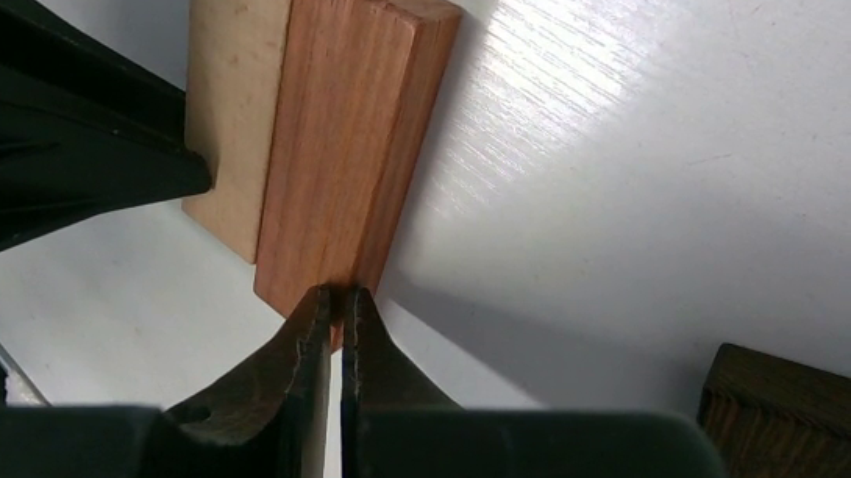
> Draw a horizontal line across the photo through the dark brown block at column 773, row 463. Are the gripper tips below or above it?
Above
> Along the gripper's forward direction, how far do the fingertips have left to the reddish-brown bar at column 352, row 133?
0.009 m
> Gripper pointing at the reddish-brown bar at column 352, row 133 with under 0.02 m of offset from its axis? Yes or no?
No
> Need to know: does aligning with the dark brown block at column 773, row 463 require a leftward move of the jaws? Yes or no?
No
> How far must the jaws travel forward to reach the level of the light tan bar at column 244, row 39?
0.030 m
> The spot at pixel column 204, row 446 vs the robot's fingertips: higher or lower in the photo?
Lower
